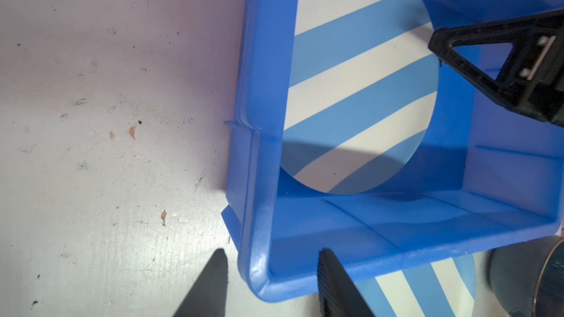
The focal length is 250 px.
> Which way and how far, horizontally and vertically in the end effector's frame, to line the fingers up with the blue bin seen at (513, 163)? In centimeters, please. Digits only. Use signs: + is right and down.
[29.2, 9.1]
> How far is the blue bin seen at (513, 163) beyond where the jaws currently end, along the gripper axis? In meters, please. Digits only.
0.185
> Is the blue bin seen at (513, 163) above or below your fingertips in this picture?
above
